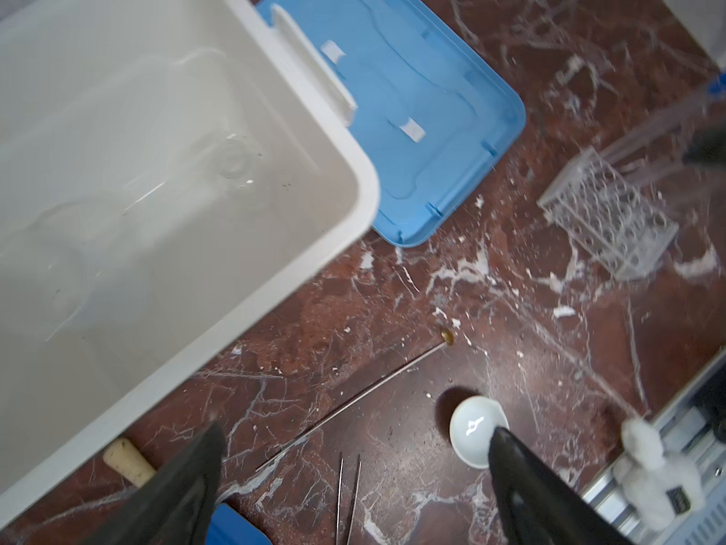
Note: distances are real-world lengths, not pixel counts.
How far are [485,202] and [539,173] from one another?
8.3 centimetres

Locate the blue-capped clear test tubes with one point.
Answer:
(657, 127)

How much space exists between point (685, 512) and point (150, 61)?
2.009 feet

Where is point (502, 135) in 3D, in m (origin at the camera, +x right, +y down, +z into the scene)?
(0.177, -0.162, 0.390)

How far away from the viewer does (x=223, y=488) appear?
31.5 cm

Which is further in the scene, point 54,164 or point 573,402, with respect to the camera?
point 573,402

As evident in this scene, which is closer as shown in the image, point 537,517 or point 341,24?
point 537,517

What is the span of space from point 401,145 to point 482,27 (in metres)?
0.205

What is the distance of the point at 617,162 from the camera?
40.8 centimetres

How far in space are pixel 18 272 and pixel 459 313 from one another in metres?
0.485

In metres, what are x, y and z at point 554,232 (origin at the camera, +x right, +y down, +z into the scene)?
(0.239, -0.046, 0.387)

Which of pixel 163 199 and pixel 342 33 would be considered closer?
pixel 163 199

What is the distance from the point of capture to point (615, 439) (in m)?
0.359

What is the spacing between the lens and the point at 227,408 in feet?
1.066

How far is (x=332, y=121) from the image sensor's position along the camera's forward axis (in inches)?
7.68

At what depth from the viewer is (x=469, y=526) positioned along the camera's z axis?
333 mm

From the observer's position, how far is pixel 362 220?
0.187 metres

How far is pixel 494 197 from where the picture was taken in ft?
1.267
